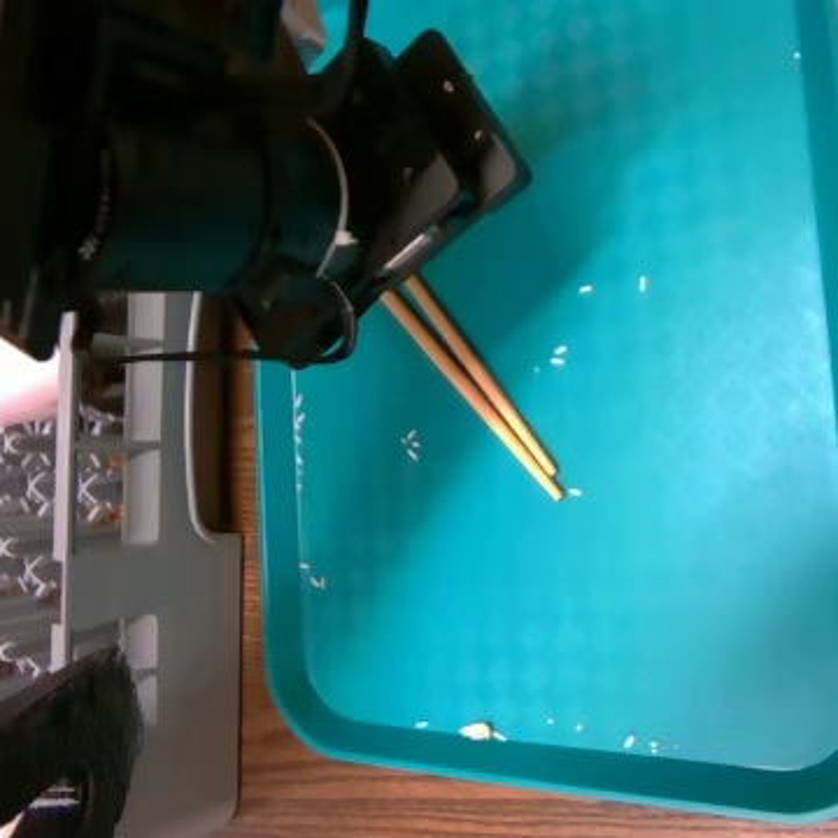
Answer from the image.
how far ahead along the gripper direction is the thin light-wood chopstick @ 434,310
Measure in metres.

0.286 m in the pointing direction.

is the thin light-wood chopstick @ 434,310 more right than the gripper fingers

no

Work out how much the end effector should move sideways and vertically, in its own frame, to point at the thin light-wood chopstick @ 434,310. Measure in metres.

Move the gripper 0.032 m to the left and 0.036 m down.

